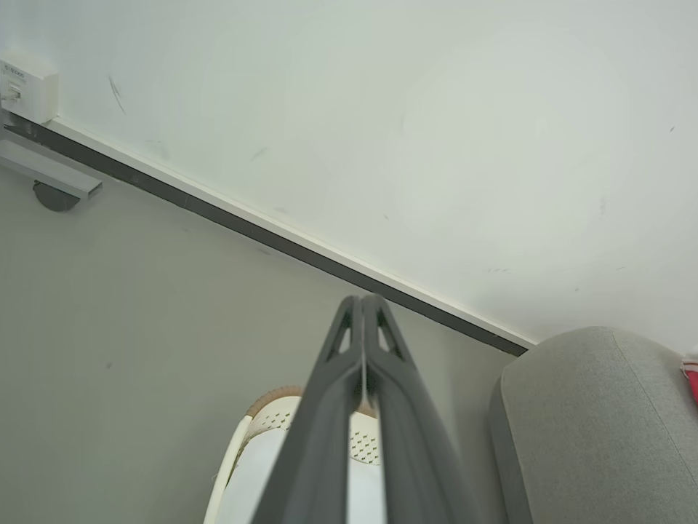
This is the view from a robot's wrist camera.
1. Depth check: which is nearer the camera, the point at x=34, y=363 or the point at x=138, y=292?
the point at x=34, y=363
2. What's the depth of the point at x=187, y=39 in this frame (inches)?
20.6 inches
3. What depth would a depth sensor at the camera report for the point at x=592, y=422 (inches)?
19.2 inches
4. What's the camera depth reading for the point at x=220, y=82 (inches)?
22.1 inches
